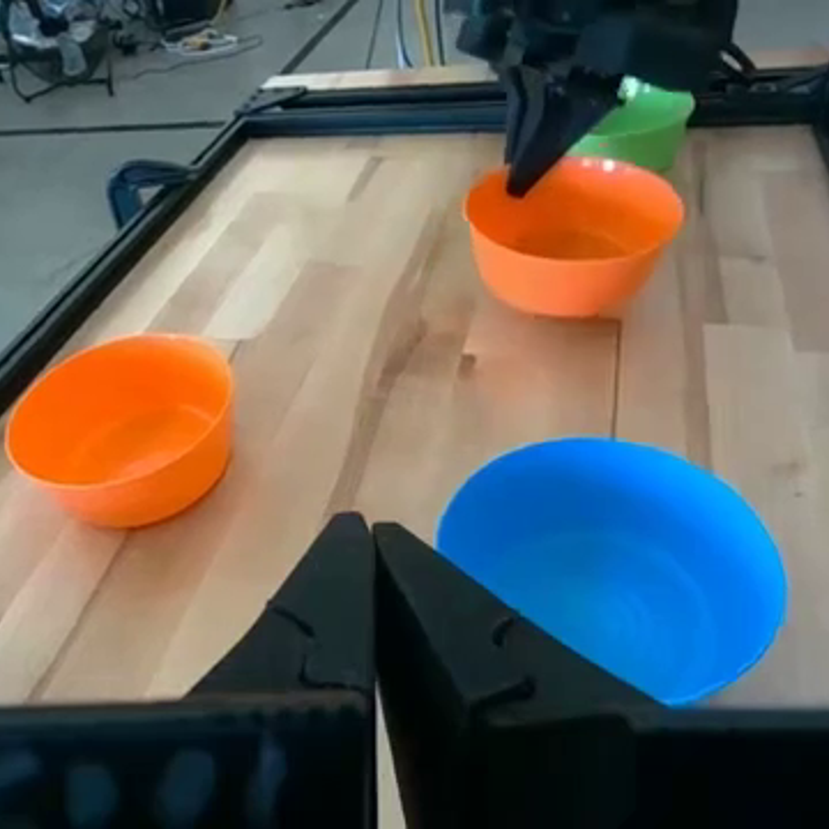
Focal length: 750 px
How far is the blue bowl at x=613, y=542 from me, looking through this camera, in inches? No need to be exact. ~13in
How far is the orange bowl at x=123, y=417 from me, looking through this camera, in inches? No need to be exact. ~17in
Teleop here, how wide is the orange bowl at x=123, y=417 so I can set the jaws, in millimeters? ~116mm
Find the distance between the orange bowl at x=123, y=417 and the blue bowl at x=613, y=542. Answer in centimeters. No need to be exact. ~27cm
